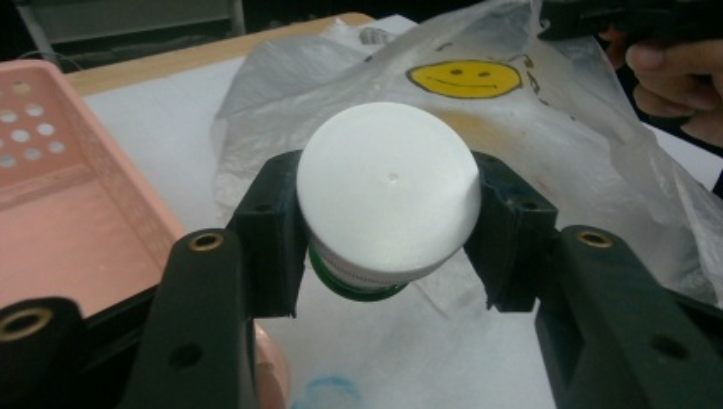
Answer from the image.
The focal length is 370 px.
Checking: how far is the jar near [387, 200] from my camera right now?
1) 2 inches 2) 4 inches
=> 2)
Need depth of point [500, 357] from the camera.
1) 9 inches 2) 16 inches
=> 1)
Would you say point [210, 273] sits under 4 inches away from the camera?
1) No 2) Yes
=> 2)
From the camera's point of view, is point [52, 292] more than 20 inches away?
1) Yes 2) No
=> 2)
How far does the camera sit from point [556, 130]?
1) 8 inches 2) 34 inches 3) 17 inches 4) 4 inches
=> 3)
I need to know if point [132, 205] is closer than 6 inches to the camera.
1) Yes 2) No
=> 2)
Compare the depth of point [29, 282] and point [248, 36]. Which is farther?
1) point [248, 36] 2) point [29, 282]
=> 1)
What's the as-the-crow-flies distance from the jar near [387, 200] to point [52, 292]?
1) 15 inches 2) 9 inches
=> 2)
